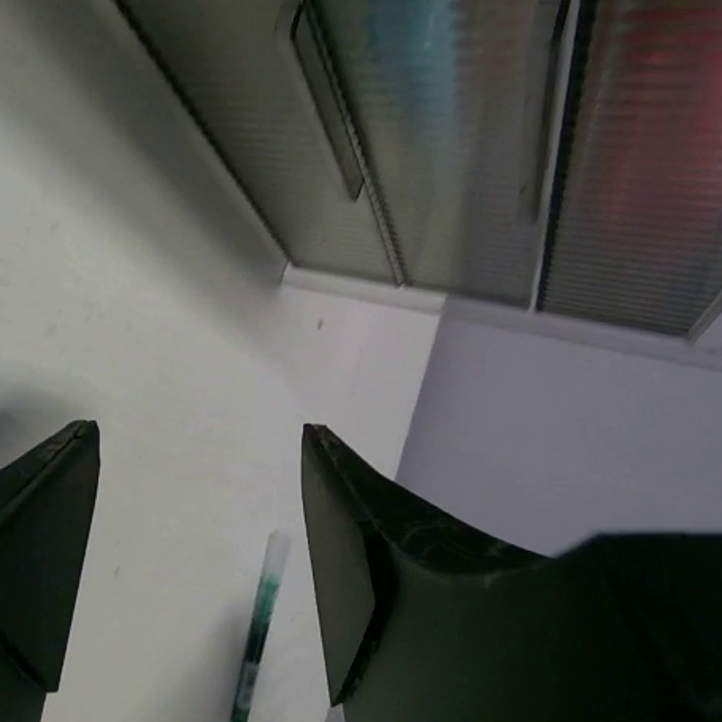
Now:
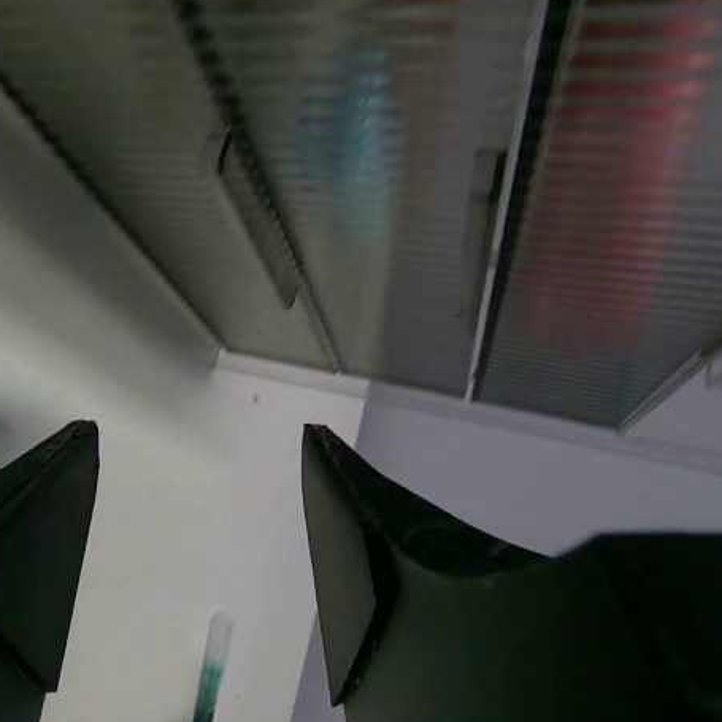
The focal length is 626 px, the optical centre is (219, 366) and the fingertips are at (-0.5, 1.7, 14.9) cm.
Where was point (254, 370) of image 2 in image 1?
[320, 286]
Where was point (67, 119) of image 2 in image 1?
[147, 0]
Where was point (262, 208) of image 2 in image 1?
[330, 88]
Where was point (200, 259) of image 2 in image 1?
[270, 155]
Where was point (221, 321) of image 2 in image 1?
[288, 232]
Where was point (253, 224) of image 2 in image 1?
[321, 104]
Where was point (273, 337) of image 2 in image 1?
[339, 247]
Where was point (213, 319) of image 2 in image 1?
[280, 229]
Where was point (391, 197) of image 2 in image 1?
[456, 64]
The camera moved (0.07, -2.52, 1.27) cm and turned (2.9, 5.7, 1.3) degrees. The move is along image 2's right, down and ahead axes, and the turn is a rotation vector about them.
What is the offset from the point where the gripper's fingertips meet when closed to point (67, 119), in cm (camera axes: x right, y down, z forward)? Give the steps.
Match in image 1: (147, 0)
Lens distortion: small
Corrected for the turn = (147, 0) rotated by (-2.9, -5.7, -1.3) degrees = (78, 38)
Disparity in y = 38 - 119 = -81 px
Pixels from centre = 38 - 366 = -328 px
Depth = (focal length * move down - pixels from centre * move ahead) / disparity = (626 * (-2.52) - (-328) * 1.27) / (-81) = (-1577.52 - (-416.56)) / (-81) = -1160.96 / (-81) = 14.3 cm
Right of the camera = (x - centre x) * depth / focal length = (67 - 219) * 14.3 / 626 = -3.5 cm
Down from the camera = (y - centre y) * depth / focal length = (119 - 366) * 14.3 / 626 = -5.6 cm
From the fingertips = (right, down, depth) - fingertips = (-3.5, -5.6, 14.3) - (-0.5, 1.7, 14.9) = (-3.0, -7.3, -0.6) cm
If I closed now, would that point be between the fingertips? no
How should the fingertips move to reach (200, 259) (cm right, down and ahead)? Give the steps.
Match in image 1: (270, 155)
Lens distortion: small
Corrected for the turn = (270, 155) rotated by (-2.9, -5.7, -1.3) degrees = (203, 190)
Disparity in y = 190 - 259 = -69 px
Pixels from centre = 190 - 366 = -176 px
Depth = (focal length * move down - pixels from centre * move ahead) / disparity = (626 * (-2.52) - (-176) * 1.27) / (-69) = (-1577.52 - (-223.52)) / (-69) = -1354 / (-69) = 19.6 cm
Right of the camera = (x - centre x) * depth / focal length = (200 - 219) * 19.6 / 626 = -0.6 cm
Down from the camera = (y - centre y) * depth / focal length = (259 - 366) * 19.6 / 626 = -3.4 cm
From the fingertips = (right, down, depth) - fingertips = (-0.6, -3.4, 19.6) - (-0.5, 1.7, 14.9) = (-0.1, -5.1, 4.7) cm
If I closed now, would that point be between the fingertips? no
